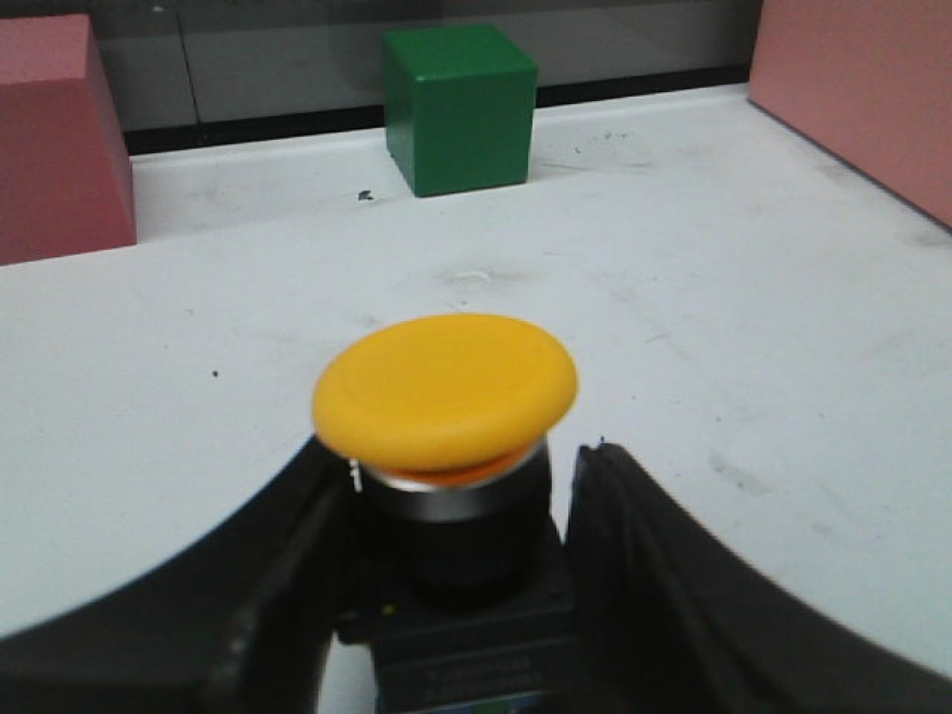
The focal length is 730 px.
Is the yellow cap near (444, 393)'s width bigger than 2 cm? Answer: yes
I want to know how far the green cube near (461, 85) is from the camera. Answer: I'd estimate 26.7 cm.
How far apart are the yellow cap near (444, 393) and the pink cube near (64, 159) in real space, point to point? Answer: Just about 19.0 cm.
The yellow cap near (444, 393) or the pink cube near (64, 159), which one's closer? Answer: the yellow cap
